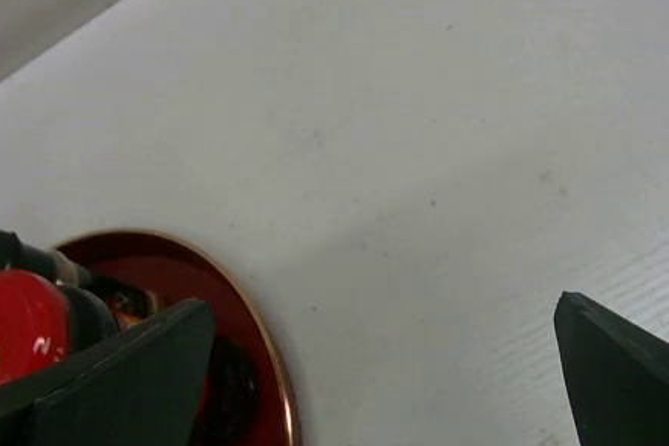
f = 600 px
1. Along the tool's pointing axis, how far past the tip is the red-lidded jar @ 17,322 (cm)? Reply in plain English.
Moving straight along its axis, the tool tip reaches the level of the red-lidded jar @ 17,322 after 3.3 cm.
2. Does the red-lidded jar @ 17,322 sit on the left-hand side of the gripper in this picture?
yes
